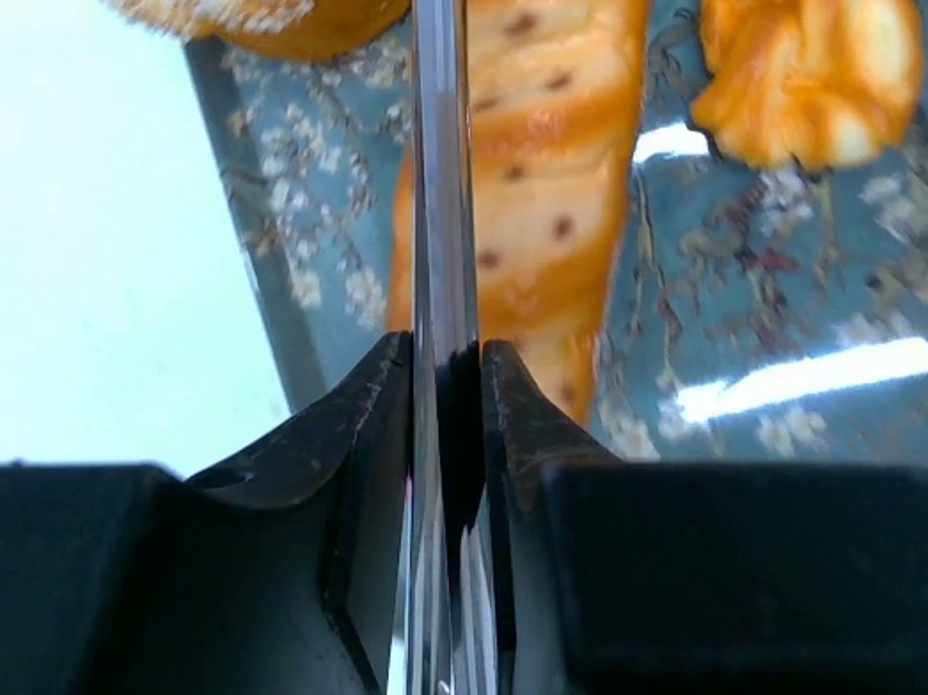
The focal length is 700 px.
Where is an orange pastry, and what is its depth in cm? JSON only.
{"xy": [810, 34], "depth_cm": 22.3}
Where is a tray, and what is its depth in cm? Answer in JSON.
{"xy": [861, 314], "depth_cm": 25.4}
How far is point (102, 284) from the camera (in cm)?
34.5
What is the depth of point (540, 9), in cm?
22.3
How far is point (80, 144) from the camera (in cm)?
33.8
